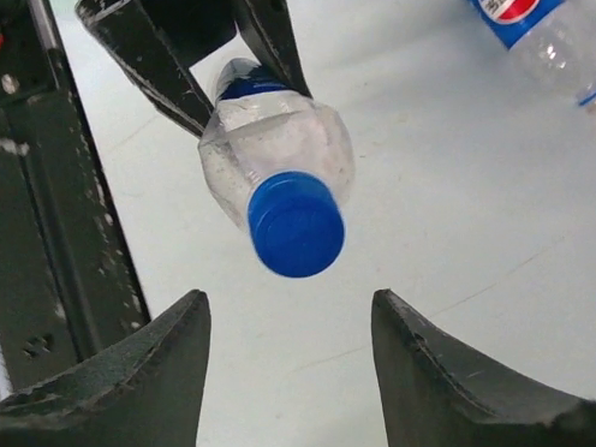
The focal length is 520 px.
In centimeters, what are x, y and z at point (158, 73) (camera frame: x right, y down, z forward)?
(-5.8, -6.2, 21.6)

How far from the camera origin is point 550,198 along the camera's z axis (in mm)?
455

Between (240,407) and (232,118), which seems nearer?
(232,118)

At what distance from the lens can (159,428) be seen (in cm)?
9.2

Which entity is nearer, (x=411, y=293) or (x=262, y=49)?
(x=262, y=49)

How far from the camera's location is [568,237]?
1.470 feet

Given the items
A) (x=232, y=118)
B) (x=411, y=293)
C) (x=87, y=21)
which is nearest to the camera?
(x=87, y=21)

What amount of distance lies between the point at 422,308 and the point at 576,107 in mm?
235

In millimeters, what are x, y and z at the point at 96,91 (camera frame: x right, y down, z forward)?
(-184, -120, 472)

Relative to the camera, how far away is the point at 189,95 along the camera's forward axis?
229mm

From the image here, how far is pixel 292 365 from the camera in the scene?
42.3 cm

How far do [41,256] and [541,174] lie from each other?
1.443 ft

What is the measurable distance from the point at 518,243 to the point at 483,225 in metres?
0.033

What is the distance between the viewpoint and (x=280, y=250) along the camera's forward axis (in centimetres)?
15.5

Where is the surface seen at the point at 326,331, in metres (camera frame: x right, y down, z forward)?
(0.023, 0.090, 0.429)

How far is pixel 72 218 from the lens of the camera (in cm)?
44.4

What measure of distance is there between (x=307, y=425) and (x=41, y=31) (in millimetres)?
428

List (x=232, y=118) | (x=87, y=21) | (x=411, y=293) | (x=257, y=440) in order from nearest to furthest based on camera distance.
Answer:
(x=87, y=21) < (x=232, y=118) < (x=257, y=440) < (x=411, y=293)

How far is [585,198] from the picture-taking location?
0.456 meters

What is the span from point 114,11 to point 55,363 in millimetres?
326

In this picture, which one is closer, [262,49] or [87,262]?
[262,49]

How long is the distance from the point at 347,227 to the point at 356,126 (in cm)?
9.3

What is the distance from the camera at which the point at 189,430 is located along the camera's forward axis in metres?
0.116
